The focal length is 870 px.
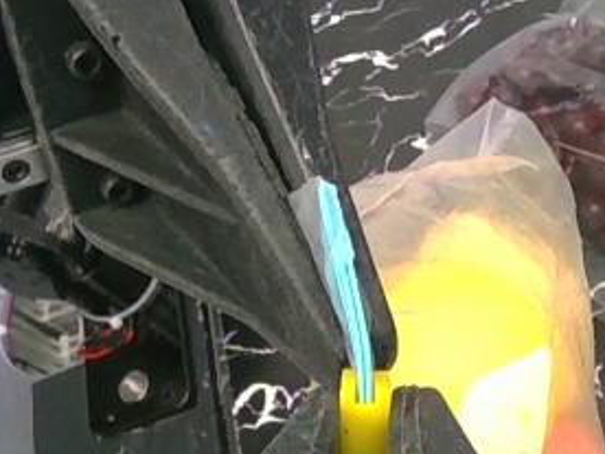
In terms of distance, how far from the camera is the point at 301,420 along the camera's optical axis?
0.122m

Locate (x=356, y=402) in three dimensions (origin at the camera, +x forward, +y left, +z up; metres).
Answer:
(0.138, -0.009, -0.028)

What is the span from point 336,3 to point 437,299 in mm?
423

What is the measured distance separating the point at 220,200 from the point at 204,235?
0.018 m

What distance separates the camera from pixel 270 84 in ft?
0.502

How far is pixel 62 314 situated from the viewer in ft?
1.950

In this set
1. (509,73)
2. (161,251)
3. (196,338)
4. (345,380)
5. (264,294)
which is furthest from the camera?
(196,338)

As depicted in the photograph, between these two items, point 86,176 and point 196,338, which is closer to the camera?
point 86,176

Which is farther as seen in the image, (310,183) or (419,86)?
(419,86)

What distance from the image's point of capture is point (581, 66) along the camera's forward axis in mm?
425

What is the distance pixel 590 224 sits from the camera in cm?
44.6

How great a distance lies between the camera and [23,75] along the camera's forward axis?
0.175 meters

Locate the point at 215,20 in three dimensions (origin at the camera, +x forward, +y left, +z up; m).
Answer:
(0.157, 0.014, 0.035)

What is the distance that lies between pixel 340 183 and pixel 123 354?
1.386 feet

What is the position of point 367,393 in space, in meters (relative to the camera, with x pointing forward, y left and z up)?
(0.139, -0.011, -0.027)

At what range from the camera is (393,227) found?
281mm

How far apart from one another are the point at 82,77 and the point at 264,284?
0.176ft

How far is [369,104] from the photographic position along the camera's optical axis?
57.7 centimetres

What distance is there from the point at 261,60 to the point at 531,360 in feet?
0.434

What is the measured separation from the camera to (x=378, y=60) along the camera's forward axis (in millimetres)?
592

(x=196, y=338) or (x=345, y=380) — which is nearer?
(x=345, y=380)

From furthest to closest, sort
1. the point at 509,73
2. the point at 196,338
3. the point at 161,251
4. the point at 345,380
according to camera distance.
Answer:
the point at 196,338, the point at 509,73, the point at 161,251, the point at 345,380
